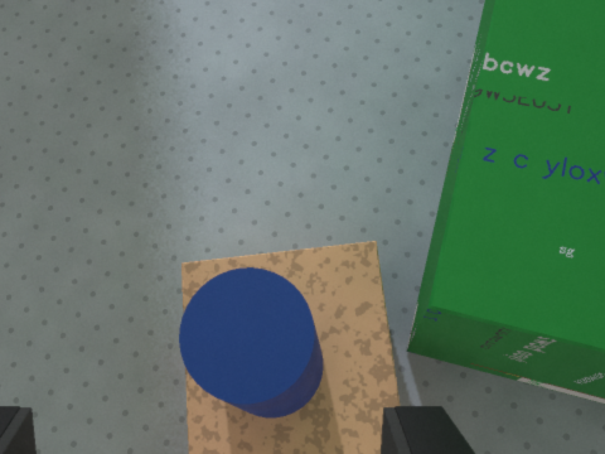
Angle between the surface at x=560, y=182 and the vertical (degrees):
90°
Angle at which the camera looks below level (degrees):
70°
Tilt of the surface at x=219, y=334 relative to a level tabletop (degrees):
0°
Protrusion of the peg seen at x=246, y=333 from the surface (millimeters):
57 mm
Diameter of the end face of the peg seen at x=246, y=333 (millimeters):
34 mm
